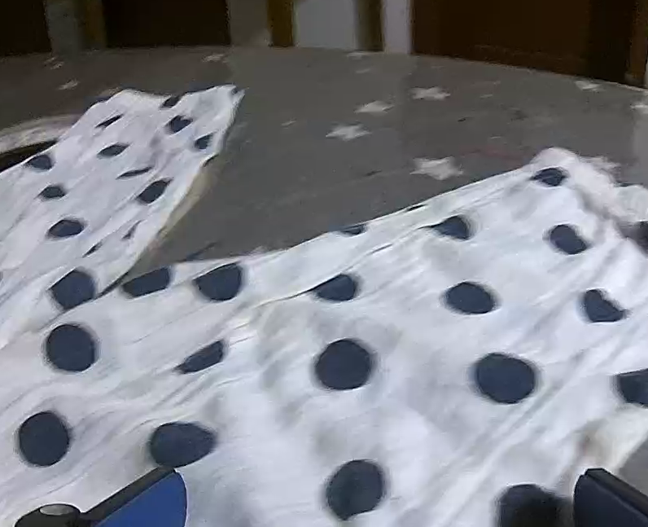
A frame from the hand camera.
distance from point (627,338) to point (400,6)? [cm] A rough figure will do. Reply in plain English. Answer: Approximately 217 centimeters.
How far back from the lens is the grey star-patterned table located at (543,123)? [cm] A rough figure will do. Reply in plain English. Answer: That's 38 centimeters.
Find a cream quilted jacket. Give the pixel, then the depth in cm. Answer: There isn't a cream quilted jacket in this view.
